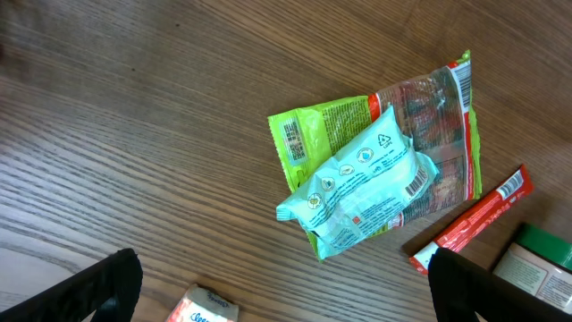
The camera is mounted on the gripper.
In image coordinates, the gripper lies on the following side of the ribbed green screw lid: left.
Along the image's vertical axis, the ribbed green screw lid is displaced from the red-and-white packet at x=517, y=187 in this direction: down.
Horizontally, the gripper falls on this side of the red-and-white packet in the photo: left
